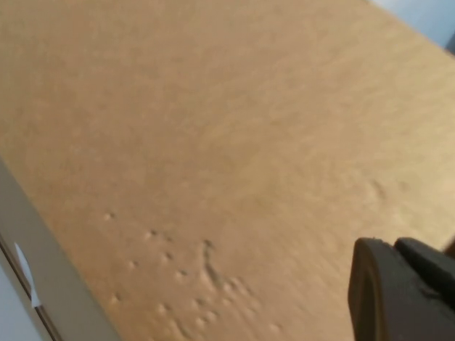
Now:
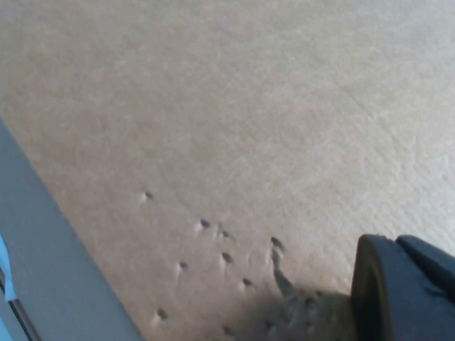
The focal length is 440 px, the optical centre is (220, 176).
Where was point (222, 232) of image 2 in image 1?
[166, 238]
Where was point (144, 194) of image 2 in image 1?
[108, 214]
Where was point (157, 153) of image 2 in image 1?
[119, 184]
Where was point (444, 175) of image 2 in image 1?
[352, 185]
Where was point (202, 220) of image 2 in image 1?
[151, 230]
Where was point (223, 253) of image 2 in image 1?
[166, 253]
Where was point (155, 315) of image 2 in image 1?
[113, 297]
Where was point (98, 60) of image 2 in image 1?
[76, 120]
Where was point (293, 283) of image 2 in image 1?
[219, 272]
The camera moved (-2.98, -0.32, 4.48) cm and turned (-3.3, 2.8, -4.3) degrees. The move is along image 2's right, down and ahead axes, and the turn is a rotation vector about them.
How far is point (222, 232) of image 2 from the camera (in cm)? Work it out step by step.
In image 1: (166, 238)
Lens distortion: small
Corrected for the turn = (166, 238) rotated by (3.3, -2.8, 4.3) degrees = (141, 208)
Disparity in x = 141 - 222 = -81 px
Pixels from centre = 141 - 220 = -79 px
Depth = (focal length * move right - pixels from centre * move ahead) / disparity = (440 * (-2.98) - (-79) * 4.48) / (-81) = (-1311.2 - (-353.92)) / (-81) = -957.28 / (-81) = 11.8 cm
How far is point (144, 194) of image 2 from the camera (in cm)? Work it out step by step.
In image 1: (108, 214)
Lens distortion: small
Corrected for the turn = (108, 214) rotated by (3.3, -2.8, 4.3) degrees = (84, 180)
Disparity in x = 84 - 144 = -60 px
Pixels from centre = 84 - 220 = -136 px
Depth = (focal length * move right - pixels from centre * move ahead) / disparity = (440 * (-2.98) - (-136) * 4.48) / (-60) = (-1311.2 - (-609.28)) / (-60) = -701.92 / (-60) = 11.7 cm
